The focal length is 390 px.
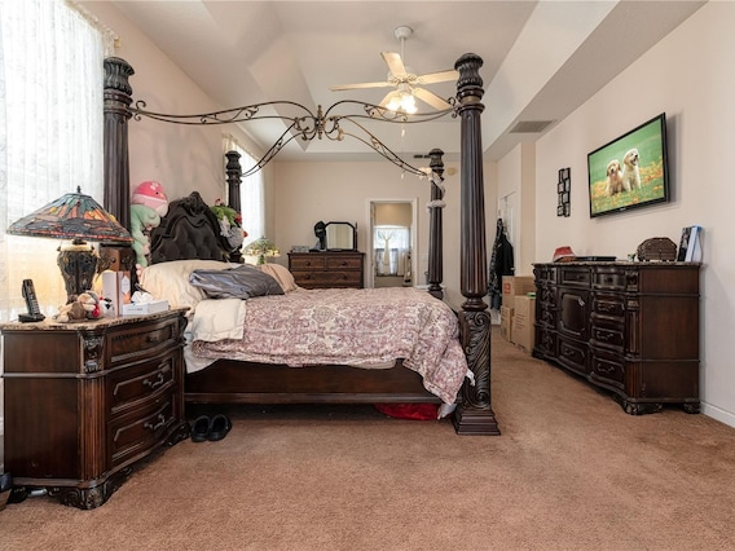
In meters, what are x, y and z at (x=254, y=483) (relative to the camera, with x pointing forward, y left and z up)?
(1.85, 0.53, -0.97)

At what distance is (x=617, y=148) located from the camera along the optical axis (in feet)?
11.5

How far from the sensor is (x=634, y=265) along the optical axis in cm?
267

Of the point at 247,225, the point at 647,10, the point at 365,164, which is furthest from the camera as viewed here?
the point at 365,164

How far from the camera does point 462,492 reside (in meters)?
1.74

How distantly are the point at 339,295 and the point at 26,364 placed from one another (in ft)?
6.57

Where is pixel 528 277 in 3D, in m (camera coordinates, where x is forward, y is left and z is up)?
(5.18, -2.15, -0.03)

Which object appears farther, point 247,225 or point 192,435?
point 247,225

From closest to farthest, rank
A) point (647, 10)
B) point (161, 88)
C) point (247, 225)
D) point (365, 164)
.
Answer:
point (647, 10)
point (161, 88)
point (247, 225)
point (365, 164)

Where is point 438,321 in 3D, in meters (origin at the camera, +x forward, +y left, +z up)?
(2.39, -0.43, -0.28)

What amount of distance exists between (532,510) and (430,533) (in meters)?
0.46

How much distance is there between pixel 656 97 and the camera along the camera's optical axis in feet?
10.1

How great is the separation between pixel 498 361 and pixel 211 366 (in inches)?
114

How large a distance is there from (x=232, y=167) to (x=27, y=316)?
2.99 metres

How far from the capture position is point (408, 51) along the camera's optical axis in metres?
4.05

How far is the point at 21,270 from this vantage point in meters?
1.94

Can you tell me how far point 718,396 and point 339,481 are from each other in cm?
254

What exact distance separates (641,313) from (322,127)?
2605mm

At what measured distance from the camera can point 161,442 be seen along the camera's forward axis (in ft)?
6.80

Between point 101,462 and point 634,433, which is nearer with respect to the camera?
point 101,462

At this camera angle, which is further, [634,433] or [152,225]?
[152,225]

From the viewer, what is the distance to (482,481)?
182 centimetres

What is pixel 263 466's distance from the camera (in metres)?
2.01
